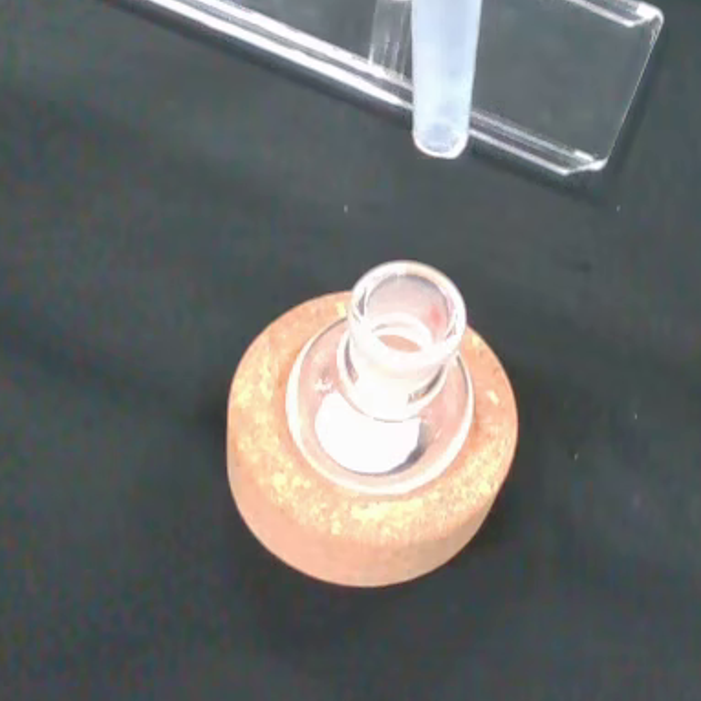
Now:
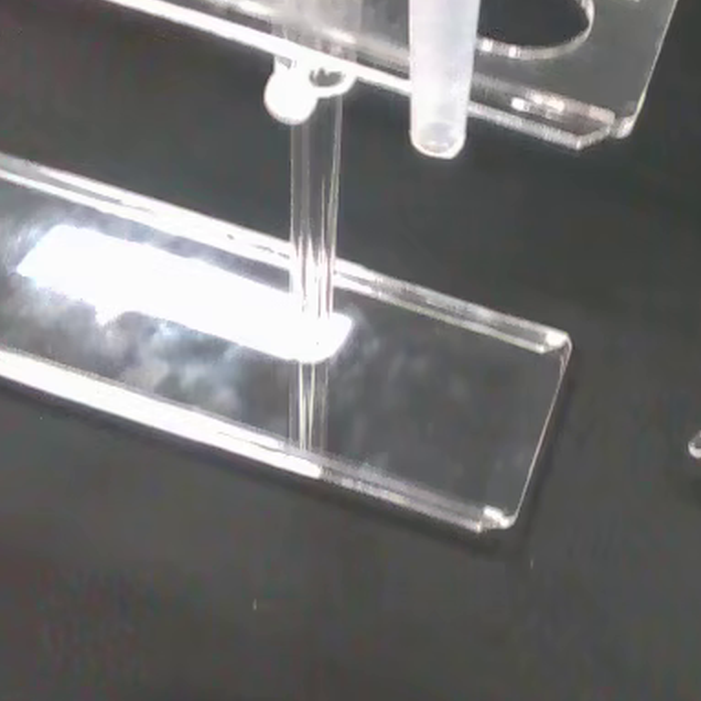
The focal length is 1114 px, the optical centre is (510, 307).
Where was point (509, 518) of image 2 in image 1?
[598, 165]
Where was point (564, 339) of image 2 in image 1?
[655, 14]
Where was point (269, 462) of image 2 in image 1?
[356, 86]
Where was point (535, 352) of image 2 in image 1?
[622, 24]
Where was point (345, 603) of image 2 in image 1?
[432, 218]
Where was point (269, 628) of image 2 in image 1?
[358, 230]
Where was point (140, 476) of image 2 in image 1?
[226, 80]
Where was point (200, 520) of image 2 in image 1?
[287, 127]
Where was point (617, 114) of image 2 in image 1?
out of view
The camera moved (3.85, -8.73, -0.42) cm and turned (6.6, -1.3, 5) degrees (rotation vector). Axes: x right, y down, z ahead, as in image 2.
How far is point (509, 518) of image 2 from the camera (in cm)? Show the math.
In image 1: (598, 165)
Lens distortion: small
Corrected for the turn = (598, 165) rotated by (-6.6, 1.3, -5) degrees = (616, 286)
Parallax in y = 286 - 518 = -232 px
Pixels from centre = 286 - 307 = -21 px
Depth = (focal length * move down - pixels from centre * move ahead) / parallax = (1114 * (-8.73) - (-21) * (-0.42)) / (-232) = (-9725.22 - 8.82) / (-232) = -9734.04 / (-232) = 42.0 cm
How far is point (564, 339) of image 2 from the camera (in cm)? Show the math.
In image 1: (655, 14)
Lens distortion: small
Corrected for the turn = (655, 14) rotated by (-6.6, 1.3, -5) degrees = (657, 135)
Parallax in y = 135 - 339 = -204 px
Pixels from centre = 135 - 307 = -172 px
Depth = (focal length * move down - pixels from centre * move ahead) / parallax = (1114 * (-8.73) - (-172) * (-0.42)) / (-204) = (-9725.22 - 72.24) / (-204) = -9797.46 / (-204) = 48.0 cm
